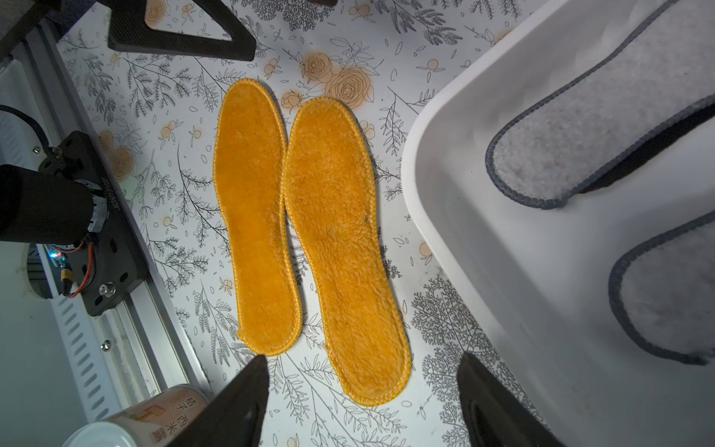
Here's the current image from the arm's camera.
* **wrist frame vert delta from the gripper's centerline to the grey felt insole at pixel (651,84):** 9 centimetres up
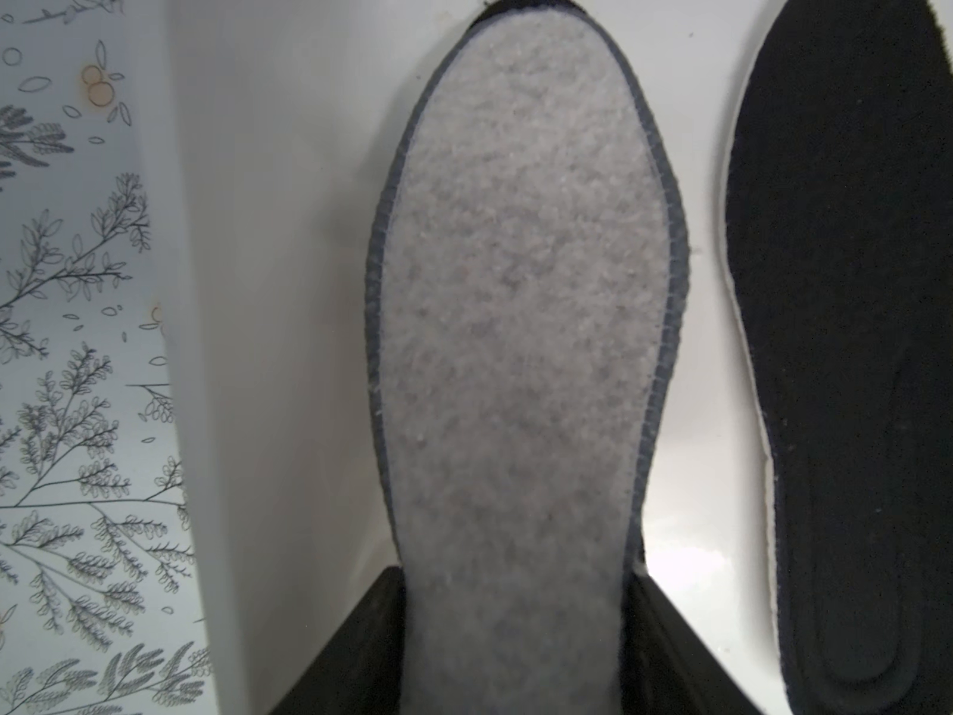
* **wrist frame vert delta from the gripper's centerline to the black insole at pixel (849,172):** 8 centimetres up
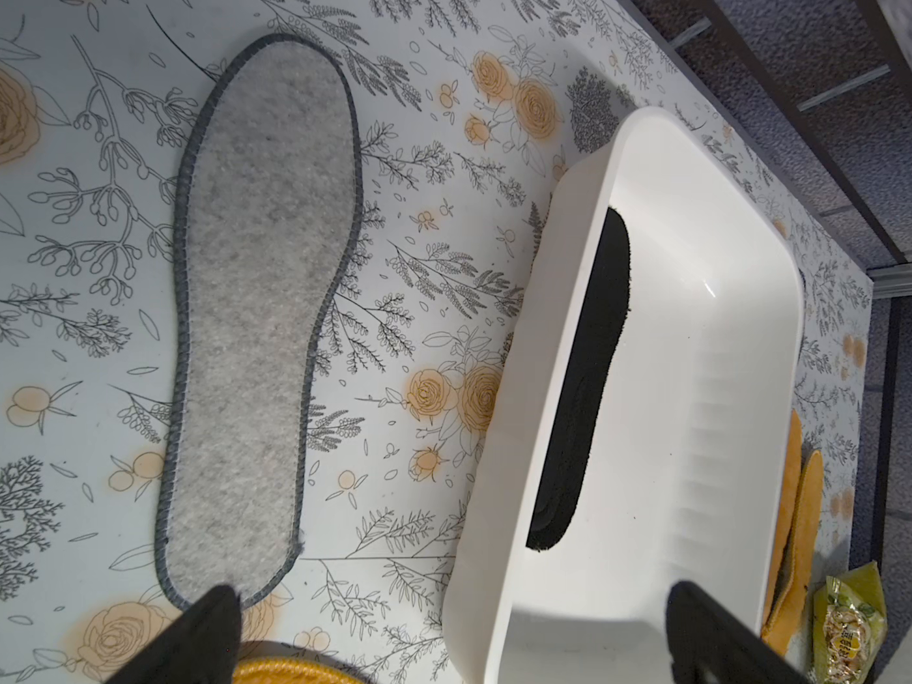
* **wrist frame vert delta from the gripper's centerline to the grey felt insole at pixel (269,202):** 5 centimetres up
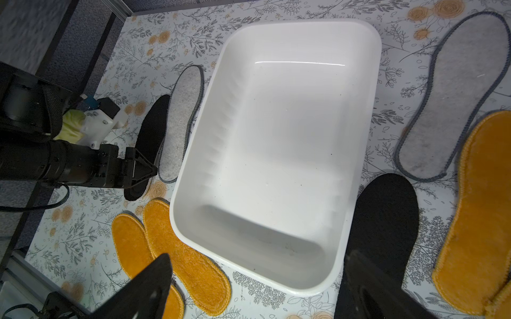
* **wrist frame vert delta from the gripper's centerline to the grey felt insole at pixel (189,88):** 4 centimetres up
